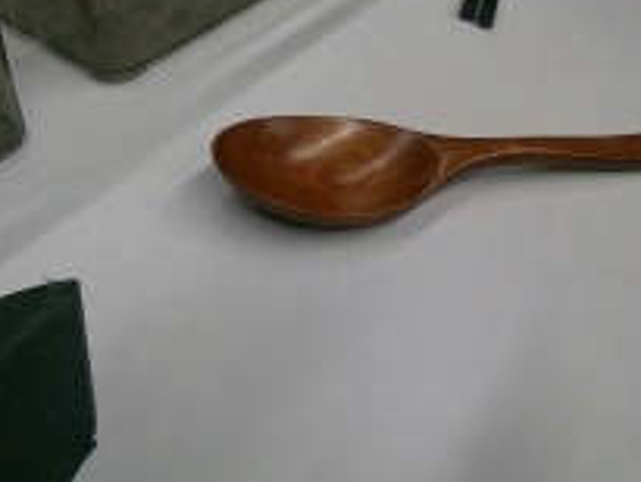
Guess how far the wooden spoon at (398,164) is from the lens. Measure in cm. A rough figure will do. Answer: The depth is 20 centimetres.
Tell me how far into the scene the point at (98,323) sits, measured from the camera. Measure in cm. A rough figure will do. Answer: The camera is 17 centimetres from the point at (98,323).
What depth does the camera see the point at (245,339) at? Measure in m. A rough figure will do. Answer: Close to 0.17 metres.
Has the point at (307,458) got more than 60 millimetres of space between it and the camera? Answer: yep
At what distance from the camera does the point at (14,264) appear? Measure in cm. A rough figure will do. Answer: About 18 centimetres.
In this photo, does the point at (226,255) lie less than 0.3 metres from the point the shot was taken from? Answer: yep
